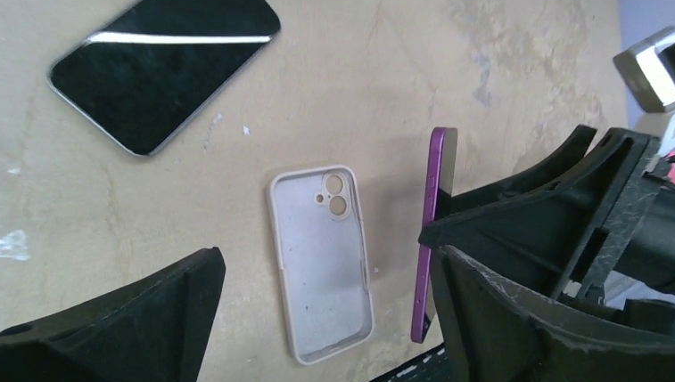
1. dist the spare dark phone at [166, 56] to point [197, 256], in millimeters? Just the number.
171
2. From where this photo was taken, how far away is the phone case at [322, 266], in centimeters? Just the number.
31.4
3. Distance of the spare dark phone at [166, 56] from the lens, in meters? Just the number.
0.246
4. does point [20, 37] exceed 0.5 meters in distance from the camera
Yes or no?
no
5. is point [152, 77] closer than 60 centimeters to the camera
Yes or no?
yes
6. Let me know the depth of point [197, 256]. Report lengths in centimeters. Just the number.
12.8
